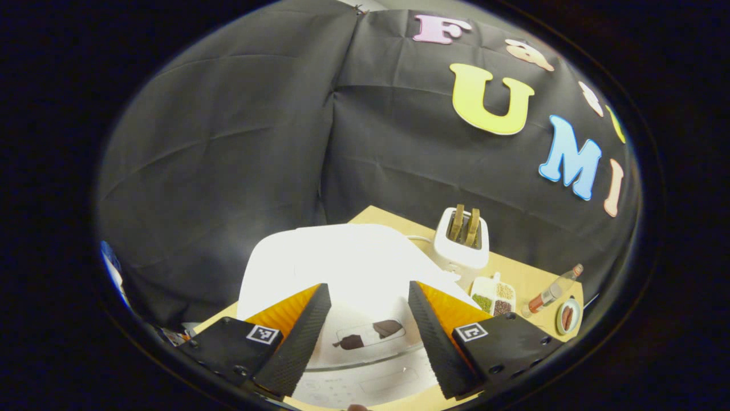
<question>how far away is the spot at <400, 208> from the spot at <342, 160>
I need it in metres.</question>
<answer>0.329 m</answer>
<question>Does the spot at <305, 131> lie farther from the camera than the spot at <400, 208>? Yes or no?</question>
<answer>no</answer>
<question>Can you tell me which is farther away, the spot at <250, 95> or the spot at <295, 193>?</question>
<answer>the spot at <295, 193></answer>
